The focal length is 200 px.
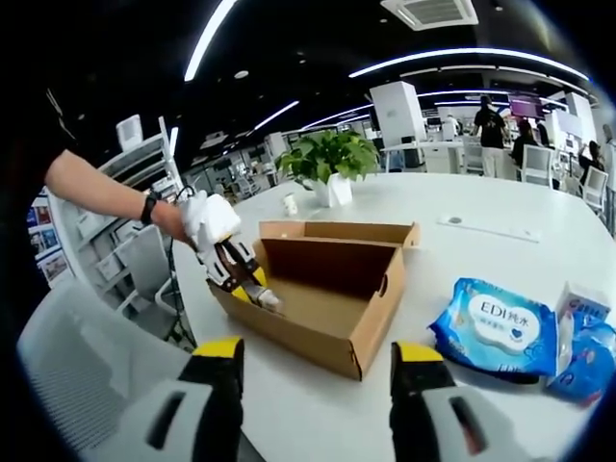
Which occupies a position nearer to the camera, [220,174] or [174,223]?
[174,223]

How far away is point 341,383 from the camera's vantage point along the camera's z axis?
0.20 metres

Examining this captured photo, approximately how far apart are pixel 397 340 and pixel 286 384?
0.501 ft

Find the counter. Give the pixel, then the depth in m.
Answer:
(481, 208), 0.450 m

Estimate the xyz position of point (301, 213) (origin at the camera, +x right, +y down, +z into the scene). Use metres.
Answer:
(-0.061, -0.141, 0.819)

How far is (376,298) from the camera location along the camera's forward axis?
19.1cm

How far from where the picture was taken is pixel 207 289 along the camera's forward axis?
18.82 inches

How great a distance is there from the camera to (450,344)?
160 millimetres

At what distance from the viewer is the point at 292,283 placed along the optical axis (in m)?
0.40

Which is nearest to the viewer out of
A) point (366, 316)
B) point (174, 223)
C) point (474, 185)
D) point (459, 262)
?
point (366, 316)

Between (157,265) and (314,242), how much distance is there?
4.094 ft

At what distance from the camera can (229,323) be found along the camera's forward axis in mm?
339

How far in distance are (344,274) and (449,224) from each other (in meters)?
0.32

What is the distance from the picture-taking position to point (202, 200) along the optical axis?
8.99 inches

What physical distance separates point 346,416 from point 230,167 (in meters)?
6.25

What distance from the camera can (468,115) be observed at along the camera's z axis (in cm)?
367.5

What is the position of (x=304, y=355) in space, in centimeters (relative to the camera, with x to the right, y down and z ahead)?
(-1.6, 14.1, 24.0)

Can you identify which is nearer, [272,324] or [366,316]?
[366,316]
